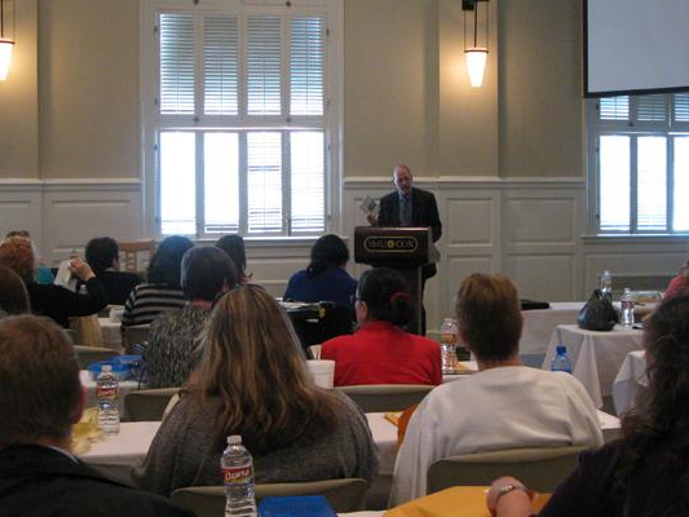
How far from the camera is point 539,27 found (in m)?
10.4

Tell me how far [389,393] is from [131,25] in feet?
22.9

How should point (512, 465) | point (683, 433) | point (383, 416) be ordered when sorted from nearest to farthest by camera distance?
point (683, 433) → point (512, 465) → point (383, 416)

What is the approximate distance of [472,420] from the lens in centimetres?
297

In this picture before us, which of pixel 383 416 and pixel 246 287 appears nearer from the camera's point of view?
pixel 246 287

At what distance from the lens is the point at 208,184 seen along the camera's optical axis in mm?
10306

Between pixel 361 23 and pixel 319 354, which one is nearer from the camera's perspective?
pixel 319 354

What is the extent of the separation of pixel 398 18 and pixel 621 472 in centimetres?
871

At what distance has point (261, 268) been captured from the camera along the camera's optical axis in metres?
10.2

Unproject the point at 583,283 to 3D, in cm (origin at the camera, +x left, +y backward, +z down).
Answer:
(-223, -1063, 24)

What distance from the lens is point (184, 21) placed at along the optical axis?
10.1 metres

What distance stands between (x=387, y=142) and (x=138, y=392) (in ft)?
22.0

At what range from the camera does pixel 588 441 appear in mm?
3005

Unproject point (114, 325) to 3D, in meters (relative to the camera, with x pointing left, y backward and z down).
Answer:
(1.28, -6.55, 0.37)

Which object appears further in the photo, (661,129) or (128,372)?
(661,129)

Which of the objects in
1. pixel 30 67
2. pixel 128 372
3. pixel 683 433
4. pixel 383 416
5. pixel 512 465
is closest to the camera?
pixel 683 433

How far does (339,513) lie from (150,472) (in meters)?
0.46

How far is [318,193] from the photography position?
34.0 ft

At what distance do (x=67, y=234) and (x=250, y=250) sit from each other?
1.55 meters

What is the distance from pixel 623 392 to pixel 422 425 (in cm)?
310

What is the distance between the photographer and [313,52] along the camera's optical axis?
10268 millimetres

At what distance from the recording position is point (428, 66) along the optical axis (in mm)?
10238

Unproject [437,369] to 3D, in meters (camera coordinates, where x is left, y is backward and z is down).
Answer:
(-0.34, -4.25, 0.41)
